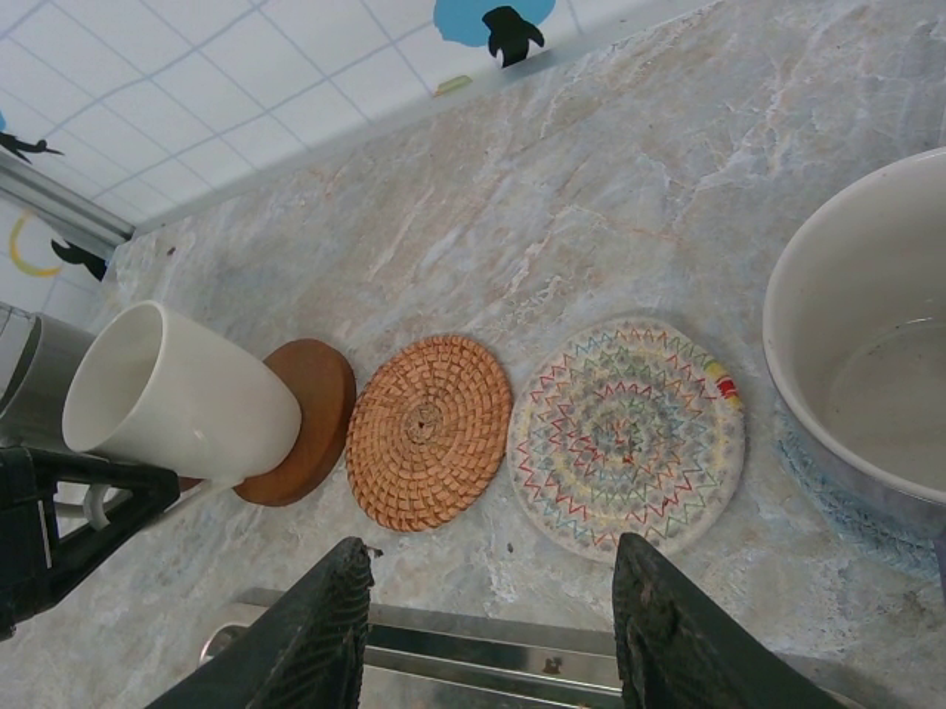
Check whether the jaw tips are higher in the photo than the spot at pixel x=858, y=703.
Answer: yes
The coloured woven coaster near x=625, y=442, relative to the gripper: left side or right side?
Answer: right
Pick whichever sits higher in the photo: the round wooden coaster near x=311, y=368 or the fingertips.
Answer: the round wooden coaster near x=311, y=368
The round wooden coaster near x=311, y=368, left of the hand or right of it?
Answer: left
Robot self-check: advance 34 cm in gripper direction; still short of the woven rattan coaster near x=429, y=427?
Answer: no
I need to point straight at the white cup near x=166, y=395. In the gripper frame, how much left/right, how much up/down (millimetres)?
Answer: 151 mm left / 63 mm down
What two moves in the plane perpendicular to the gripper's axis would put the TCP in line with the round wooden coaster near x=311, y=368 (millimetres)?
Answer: 113 mm left / 97 mm down
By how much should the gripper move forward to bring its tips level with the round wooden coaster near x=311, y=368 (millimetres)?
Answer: approx. 258 mm
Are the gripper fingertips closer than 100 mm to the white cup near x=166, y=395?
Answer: no
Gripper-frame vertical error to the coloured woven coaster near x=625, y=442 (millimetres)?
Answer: 67 mm down
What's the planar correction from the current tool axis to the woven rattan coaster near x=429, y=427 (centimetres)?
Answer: 3.1 cm left / 9.6 cm down
